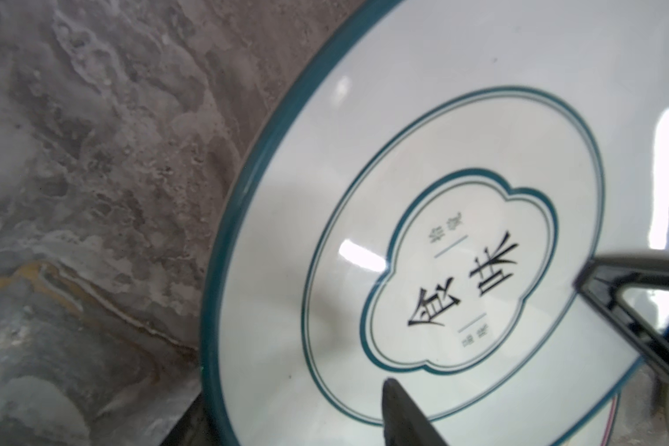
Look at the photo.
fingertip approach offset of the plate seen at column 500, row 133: 38 mm
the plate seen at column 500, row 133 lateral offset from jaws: Right by 65 mm
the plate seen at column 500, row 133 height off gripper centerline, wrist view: Up by 70 mm
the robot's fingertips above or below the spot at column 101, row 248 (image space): Below
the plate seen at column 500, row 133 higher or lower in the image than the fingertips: Higher
